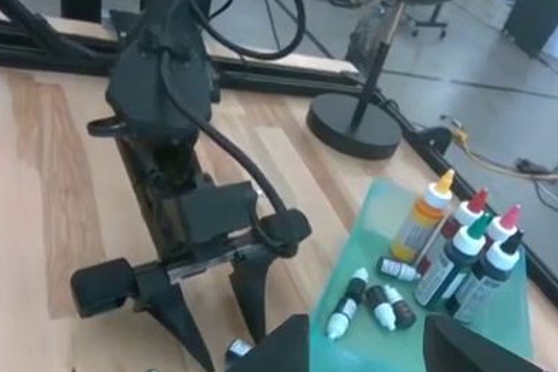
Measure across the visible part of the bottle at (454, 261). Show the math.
Physical span ≈ 11.5 cm
Endpoints: (422, 306), (487, 216)
Span in the image = √((487 - 422)² + (306 - 216)²) = 111 px
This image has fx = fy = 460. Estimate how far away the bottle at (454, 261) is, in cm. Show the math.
Depth = focal length × physical span / span in the image = 460 × 11.5 / 111 = 47.7 cm
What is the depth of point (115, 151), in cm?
52.2
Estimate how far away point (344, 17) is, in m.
4.378
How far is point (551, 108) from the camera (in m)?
4.260
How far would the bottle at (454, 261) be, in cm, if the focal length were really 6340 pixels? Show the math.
Depth = focal length × physical span / span in the image = 6340 × 11.5 / 111 = 656.8 cm
